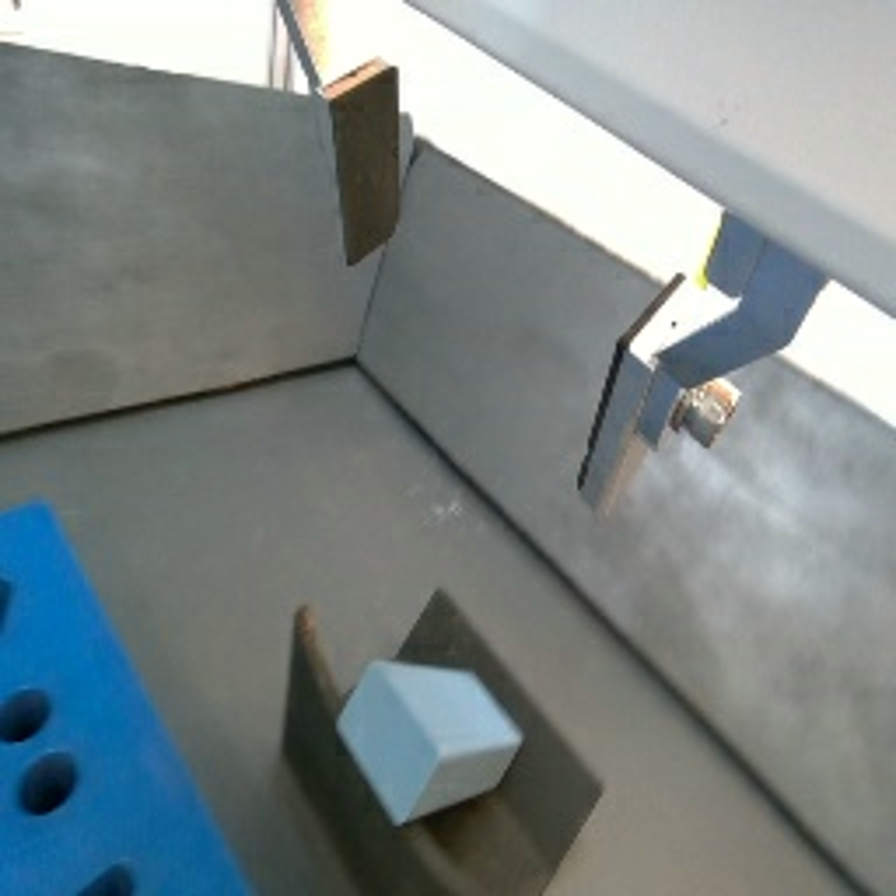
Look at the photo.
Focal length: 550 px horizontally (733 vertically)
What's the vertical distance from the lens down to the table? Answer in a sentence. The camera is 0.253 meters above the table.
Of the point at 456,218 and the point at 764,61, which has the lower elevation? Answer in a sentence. Of the point at 456,218 and the point at 764,61, the point at 456,218 is lower.
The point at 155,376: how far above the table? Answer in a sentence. Measured up from the table, the point at 155,376 is at 0.018 meters.
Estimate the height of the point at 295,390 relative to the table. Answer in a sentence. Measured up from the table, the point at 295,390 is at 0.000 meters.
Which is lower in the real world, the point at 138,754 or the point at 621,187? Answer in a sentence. Of the point at 138,754 and the point at 621,187, the point at 138,754 is lower.
